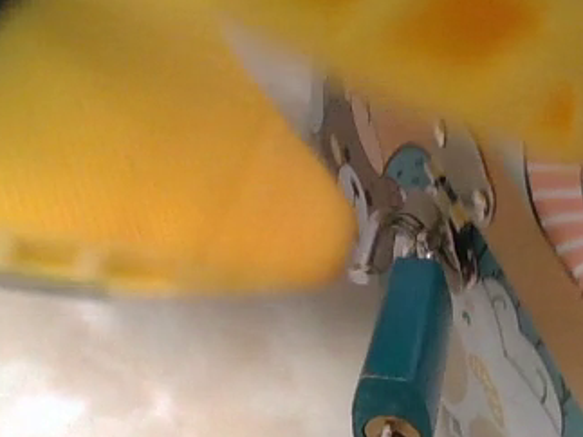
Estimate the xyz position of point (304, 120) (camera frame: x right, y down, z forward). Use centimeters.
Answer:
(0.4, -2.8, 20.5)

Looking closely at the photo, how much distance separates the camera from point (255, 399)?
0.16 metres

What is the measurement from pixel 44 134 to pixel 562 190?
7.0 centimetres

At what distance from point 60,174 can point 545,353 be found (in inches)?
2.77

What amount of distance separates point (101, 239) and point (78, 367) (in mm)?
85

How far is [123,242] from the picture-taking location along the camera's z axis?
0.280 feet

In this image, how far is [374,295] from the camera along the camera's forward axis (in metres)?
0.17

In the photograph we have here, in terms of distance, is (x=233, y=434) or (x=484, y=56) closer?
(x=484, y=56)

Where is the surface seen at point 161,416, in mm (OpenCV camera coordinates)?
(-27, 42, 153)

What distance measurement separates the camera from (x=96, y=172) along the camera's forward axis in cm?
8.0

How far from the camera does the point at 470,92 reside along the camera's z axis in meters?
0.05

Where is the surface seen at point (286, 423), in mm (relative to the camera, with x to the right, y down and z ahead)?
(-1, 44, 153)

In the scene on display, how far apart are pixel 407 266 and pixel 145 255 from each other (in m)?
0.04

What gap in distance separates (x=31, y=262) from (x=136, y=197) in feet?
0.06

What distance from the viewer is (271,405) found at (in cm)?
15.6

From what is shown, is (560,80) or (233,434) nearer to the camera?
(560,80)

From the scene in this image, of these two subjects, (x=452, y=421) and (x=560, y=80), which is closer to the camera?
(x=560, y=80)

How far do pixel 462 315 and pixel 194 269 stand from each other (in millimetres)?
53

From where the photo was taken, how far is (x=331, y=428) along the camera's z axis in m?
0.15

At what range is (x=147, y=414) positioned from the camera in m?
0.15

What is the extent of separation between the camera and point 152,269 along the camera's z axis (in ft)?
0.31
